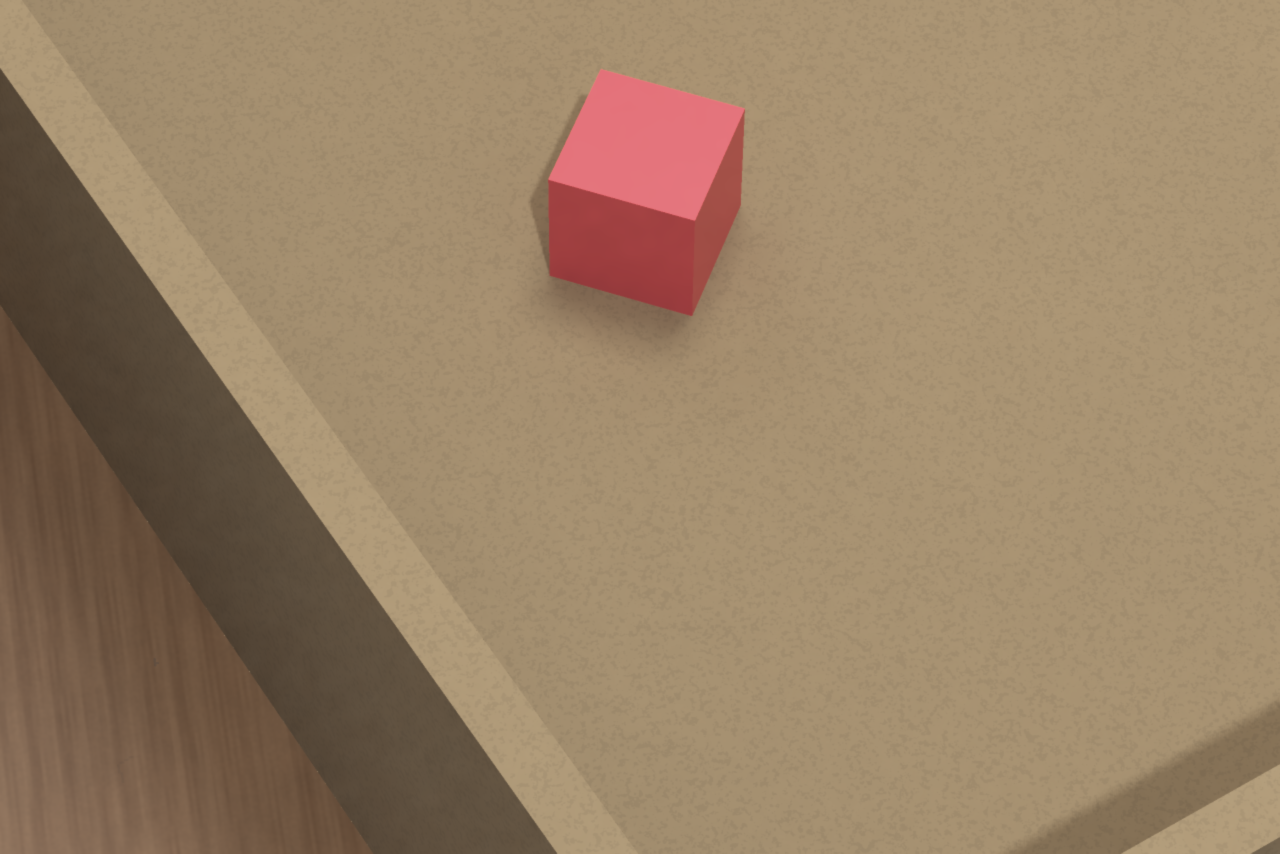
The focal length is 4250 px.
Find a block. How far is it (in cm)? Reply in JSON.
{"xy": [645, 192], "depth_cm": 65.1}
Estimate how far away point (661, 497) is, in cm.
64.6
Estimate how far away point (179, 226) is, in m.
0.584
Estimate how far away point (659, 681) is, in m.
0.626
